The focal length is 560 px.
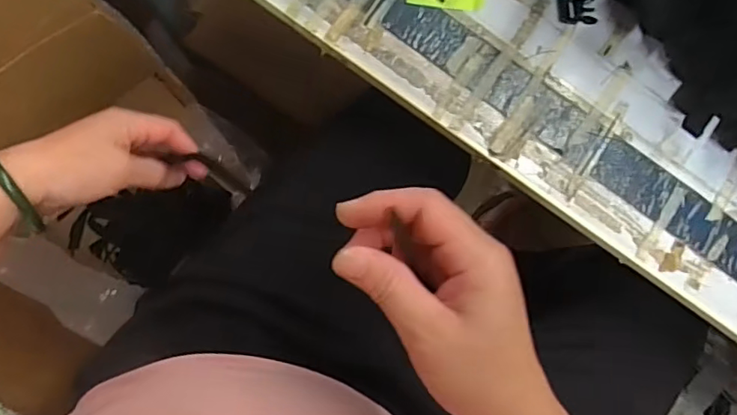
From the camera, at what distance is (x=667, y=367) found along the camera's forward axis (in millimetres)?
484

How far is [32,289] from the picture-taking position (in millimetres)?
676

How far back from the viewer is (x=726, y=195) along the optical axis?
421 mm

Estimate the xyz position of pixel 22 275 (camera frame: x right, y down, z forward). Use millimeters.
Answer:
(-413, 81, 675)

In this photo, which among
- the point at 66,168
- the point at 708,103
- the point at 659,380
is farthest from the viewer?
the point at 659,380

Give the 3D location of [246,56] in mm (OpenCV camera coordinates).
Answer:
(-233, -288, 1059)

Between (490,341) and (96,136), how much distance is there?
0.985 feet

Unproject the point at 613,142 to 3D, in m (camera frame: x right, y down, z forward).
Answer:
(0.186, -0.049, 0.417)

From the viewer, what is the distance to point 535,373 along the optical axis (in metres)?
0.258

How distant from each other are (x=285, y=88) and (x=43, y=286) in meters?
0.559

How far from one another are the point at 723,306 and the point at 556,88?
8.17 inches

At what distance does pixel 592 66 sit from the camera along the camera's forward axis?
0.426 meters

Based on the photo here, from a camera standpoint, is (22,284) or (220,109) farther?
(220,109)

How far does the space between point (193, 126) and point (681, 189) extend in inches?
20.09

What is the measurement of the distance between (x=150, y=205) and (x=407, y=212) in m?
0.904

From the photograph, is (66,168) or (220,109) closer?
(66,168)

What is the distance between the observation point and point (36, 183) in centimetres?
35.8

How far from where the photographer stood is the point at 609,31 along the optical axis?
1.407 feet

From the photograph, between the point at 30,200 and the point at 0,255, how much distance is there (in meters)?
0.384

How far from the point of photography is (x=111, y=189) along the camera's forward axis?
0.389 metres

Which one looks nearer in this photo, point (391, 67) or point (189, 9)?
point (391, 67)

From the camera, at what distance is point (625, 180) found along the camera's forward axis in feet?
1.366

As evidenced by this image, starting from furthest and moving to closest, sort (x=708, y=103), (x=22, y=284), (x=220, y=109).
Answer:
(x=220, y=109) → (x=22, y=284) → (x=708, y=103)
